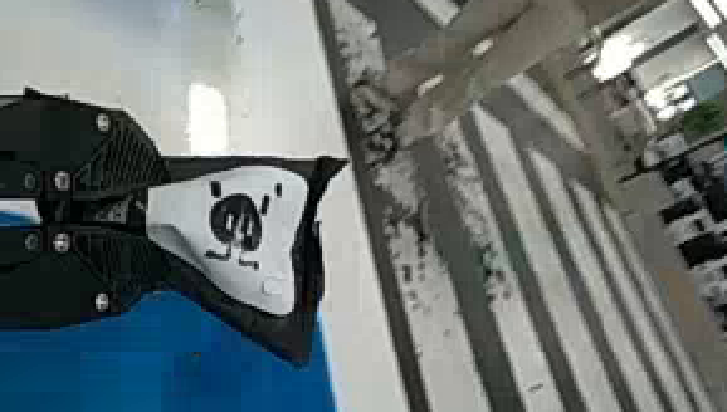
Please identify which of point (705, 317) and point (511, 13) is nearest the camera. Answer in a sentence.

That's point (511, 13).

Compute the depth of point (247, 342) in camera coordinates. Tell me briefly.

Maybe 0.32 meters.

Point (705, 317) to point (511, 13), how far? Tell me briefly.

Around 4.87 meters.

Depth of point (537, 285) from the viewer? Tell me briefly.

3.14 meters, roughly.

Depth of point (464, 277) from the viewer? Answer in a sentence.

Point (464, 277) sits about 2.48 meters away.

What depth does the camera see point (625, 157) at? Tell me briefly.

Looks like 6.28 meters.

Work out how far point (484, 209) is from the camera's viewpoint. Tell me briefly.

Maybe 3.07 meters.

